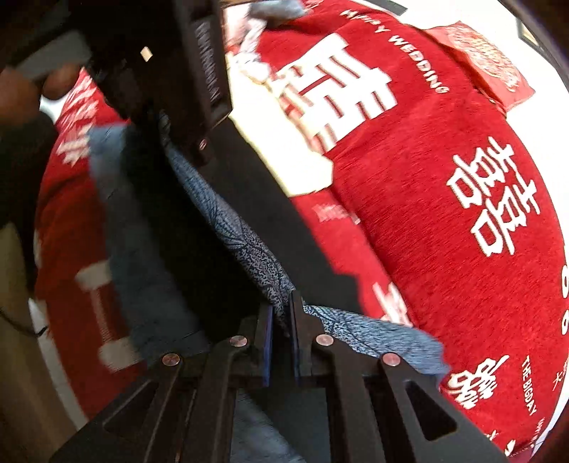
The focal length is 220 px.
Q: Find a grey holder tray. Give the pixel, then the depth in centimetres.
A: I can't answer that: there isn't a grey holder tray in the photo.
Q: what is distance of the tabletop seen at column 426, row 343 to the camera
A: No tabletop in view, so I can't say.
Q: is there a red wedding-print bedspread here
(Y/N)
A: Y
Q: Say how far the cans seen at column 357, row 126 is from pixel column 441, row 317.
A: I'd need a view that shows the cans, and this one doesn't.
